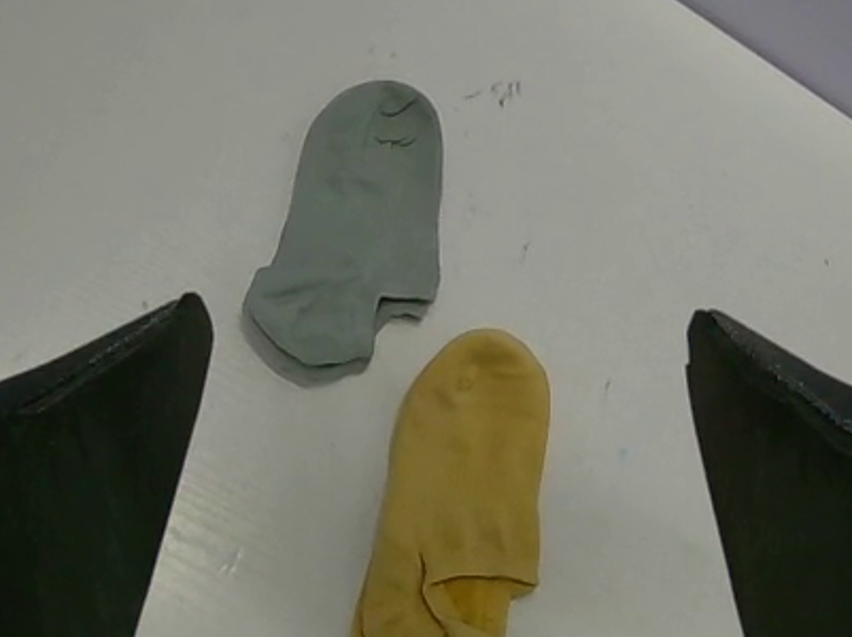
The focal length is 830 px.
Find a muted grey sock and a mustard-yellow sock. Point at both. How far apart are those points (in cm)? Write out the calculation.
Muted grey sock: pixel (349, 228), depth ≈ 41.2 cm
Mustard-yellow sock: pixel (453, 510), depth ≈ 36.7 cm
Offset in the image plane ≈ 13.5 cm
Depth offset = 41.2 − 36.7 = 4.5 cm
Total distance = √(offset in the image plane² + depth offset²) = √(13.5² + 4.5²) = 14.2 cm
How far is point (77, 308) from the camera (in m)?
0.355
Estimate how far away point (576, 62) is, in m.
0.542
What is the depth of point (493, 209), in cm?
46.3
